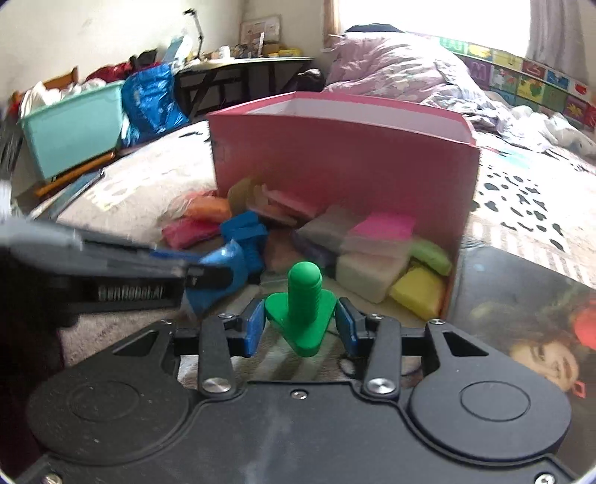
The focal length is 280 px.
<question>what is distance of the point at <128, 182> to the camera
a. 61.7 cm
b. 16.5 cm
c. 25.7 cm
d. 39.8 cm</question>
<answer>d.</answer>
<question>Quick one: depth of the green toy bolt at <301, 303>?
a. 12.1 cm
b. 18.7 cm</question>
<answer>a.</answer>
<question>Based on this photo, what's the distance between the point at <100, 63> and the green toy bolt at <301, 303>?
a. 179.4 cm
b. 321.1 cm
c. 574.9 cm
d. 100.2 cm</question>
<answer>a.</answer>
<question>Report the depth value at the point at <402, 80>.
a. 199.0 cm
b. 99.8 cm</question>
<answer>b.</answer>
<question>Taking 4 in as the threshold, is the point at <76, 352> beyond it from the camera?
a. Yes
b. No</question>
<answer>a.</answer>
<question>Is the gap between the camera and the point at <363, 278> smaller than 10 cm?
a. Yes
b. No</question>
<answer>b.</answer>
